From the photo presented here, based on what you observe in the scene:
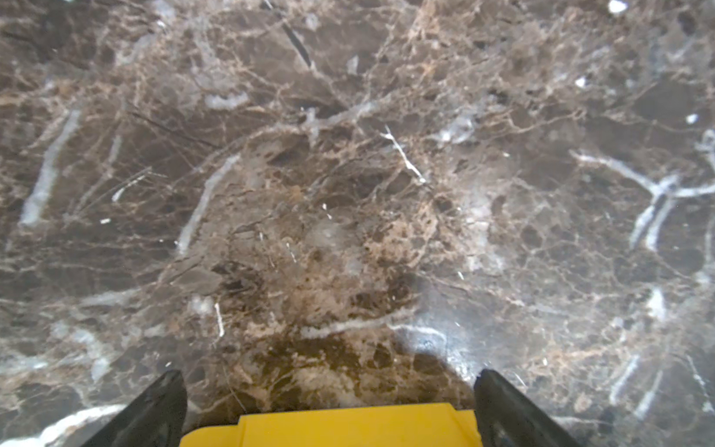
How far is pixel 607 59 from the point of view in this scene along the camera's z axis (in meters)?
0.129

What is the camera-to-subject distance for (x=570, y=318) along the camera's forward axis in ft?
0.452

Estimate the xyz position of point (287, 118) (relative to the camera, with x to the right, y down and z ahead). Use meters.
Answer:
(-0.027, -0.037, 0.107)

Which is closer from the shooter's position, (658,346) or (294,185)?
(294,185)

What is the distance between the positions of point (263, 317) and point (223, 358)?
0.070 ft

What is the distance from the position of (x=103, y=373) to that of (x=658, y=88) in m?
0.248

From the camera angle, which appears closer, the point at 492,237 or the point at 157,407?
the point at 157,407

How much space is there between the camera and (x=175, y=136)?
10.0 centimetres

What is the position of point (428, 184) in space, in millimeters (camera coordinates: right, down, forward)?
(28, -15, 120)

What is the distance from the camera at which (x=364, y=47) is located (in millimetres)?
110

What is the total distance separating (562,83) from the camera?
0.126 metres

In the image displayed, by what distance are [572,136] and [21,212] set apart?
0.212m

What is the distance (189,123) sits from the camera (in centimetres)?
10.0

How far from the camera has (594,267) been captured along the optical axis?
5.41 inches

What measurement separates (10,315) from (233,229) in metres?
0.085

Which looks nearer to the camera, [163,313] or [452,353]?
[163,313]

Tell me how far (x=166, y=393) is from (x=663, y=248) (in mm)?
203

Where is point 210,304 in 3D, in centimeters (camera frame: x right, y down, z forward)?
(-5.7, 2.9, 10.8)

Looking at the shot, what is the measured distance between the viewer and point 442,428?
110 mm

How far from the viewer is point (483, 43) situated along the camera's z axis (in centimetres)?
11.9

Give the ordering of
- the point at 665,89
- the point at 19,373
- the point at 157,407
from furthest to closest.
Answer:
the point at 665,89 > the point at 19,373 > the point at 157,407

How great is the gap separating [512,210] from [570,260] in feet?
0.112

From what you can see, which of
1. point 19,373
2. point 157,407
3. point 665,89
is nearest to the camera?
point 157,407
